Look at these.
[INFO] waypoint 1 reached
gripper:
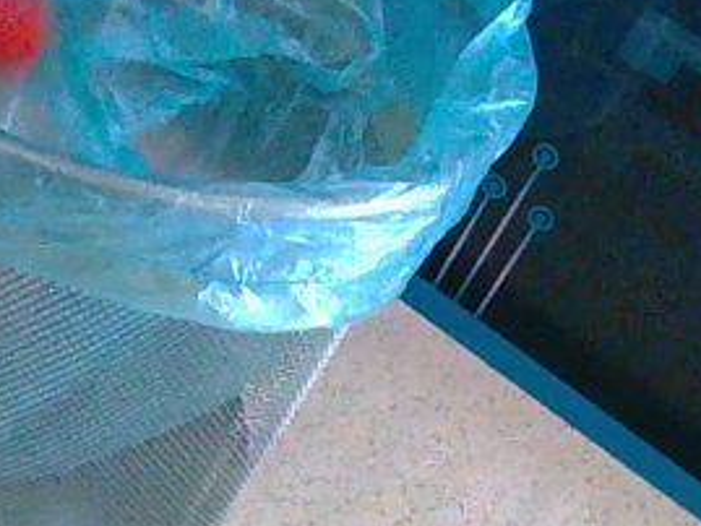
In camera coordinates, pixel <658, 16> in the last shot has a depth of 0.578 m.
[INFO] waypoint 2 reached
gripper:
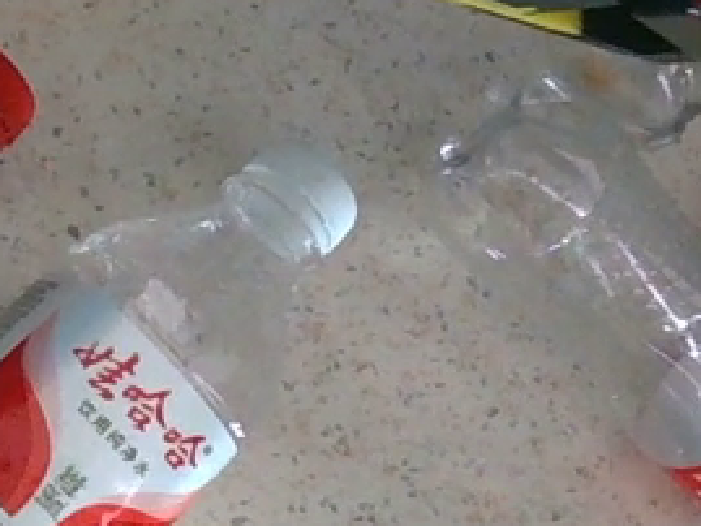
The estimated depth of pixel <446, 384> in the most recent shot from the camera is 0.320 m.
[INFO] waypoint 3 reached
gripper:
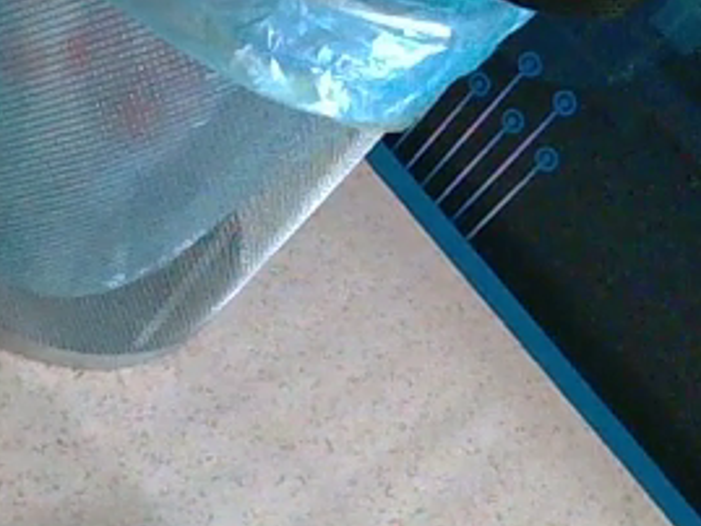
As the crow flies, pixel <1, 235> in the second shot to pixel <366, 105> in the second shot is 0.122 m.
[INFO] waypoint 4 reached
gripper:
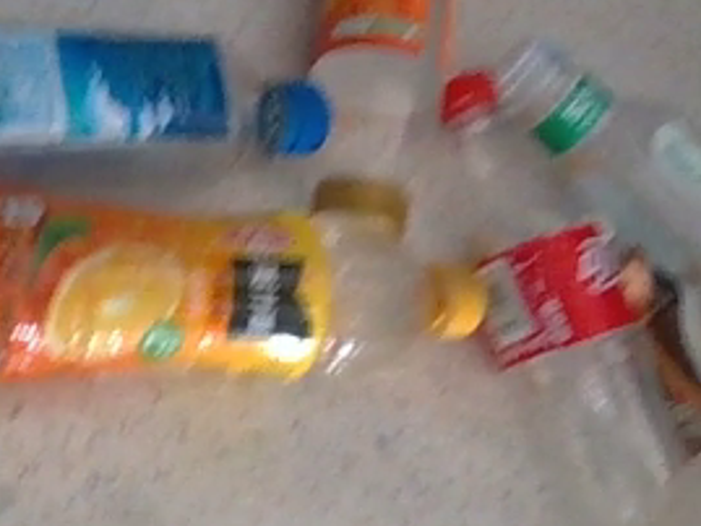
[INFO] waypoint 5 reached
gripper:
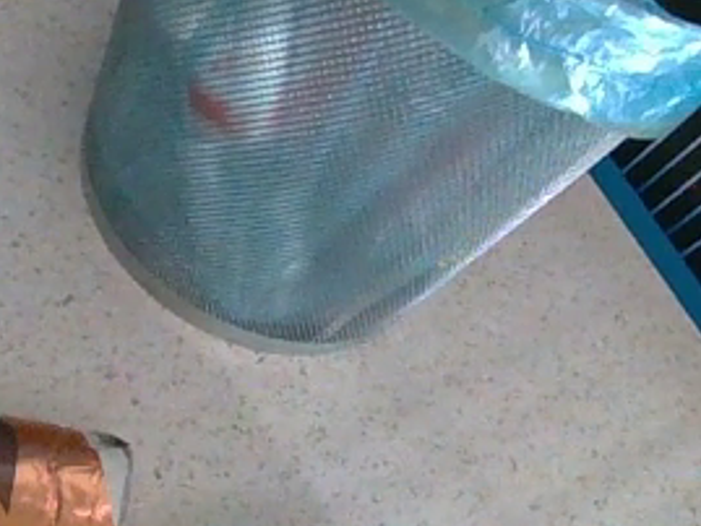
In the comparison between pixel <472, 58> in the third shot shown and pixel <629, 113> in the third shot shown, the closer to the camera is pixel <472, 58> in the third shot shown.
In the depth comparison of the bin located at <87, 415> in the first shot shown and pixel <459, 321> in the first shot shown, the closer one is the bin located at <87, 415> in the first shot shown.
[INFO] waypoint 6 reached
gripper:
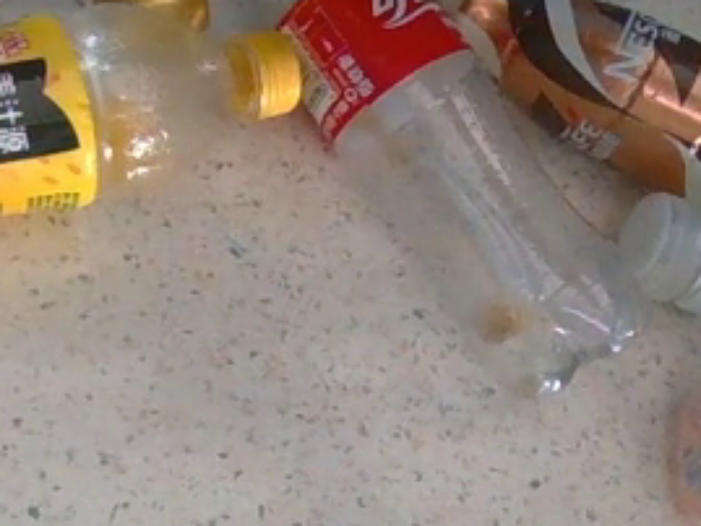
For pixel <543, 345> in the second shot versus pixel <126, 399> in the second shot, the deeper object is pixel <543, 345> in the second shot.
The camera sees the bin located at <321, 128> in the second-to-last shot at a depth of 0.378 m.
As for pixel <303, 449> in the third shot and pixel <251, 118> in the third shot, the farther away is pixel <303, 449> in the third shot.
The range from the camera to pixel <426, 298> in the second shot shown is 0.322 m.
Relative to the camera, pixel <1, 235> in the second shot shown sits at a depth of 0.267 m.
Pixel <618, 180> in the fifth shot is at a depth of 0.753 m.
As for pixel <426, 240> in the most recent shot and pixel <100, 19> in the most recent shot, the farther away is pixel <426, 240> in the most recent shot.
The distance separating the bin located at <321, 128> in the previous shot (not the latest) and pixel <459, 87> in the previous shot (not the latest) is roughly 0.059 m.
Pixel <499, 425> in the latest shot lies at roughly 0.377 m from the camera.
